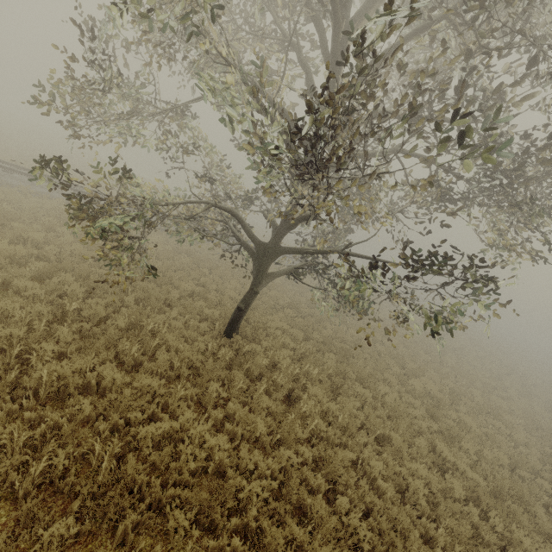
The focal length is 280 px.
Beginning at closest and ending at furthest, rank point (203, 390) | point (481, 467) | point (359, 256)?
point (203, 390) < point (359, 256) < point (481, 467)

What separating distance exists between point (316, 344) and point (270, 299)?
384cm

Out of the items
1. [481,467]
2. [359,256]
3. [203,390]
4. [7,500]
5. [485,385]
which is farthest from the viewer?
[485,385]

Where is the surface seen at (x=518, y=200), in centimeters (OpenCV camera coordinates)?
(561, -174, 638)

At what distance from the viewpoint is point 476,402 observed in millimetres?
13727

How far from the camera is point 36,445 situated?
4598mm

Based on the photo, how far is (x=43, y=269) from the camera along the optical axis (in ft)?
28.3

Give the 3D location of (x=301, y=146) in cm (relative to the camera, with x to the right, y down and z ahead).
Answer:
(45, -230, 488)

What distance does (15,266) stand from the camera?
329 inches

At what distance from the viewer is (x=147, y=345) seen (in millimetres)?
7480

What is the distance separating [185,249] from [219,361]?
10519 millimetres

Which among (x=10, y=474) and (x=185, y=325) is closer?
(x=10, y=474)

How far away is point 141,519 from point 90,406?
2186 mm

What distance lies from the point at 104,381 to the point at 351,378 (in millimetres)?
8639

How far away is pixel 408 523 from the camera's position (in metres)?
5.72

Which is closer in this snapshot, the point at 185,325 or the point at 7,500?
the point at 7,500

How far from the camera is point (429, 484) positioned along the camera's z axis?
23.4ft

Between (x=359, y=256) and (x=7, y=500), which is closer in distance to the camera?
(x=7, y=500)

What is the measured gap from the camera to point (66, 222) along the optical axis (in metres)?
7.01

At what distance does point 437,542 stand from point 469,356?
20.5m

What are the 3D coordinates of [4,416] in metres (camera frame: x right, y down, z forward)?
(-4.47, 2.31, 4.55)

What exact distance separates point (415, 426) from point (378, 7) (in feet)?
40.3
